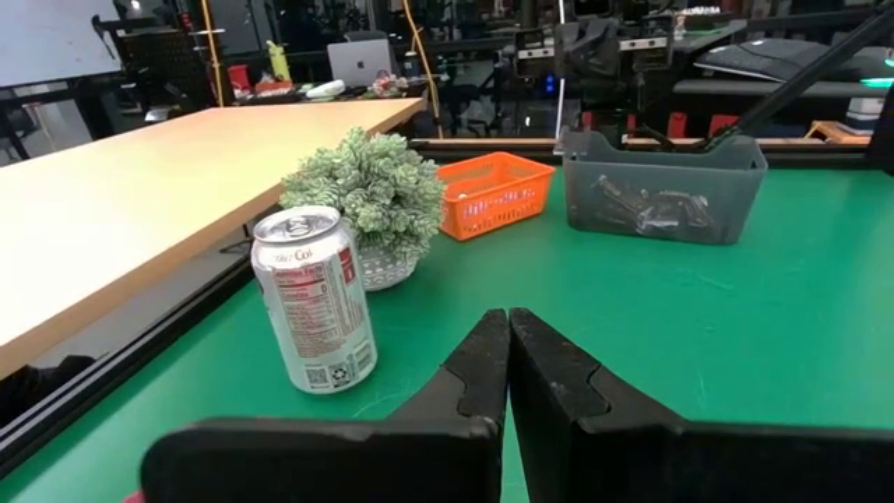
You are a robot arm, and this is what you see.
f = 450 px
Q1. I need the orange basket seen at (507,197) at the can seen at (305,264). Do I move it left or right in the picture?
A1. left

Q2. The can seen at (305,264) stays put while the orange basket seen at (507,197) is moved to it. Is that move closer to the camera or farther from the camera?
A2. closer

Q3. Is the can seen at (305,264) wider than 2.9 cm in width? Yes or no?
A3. yes

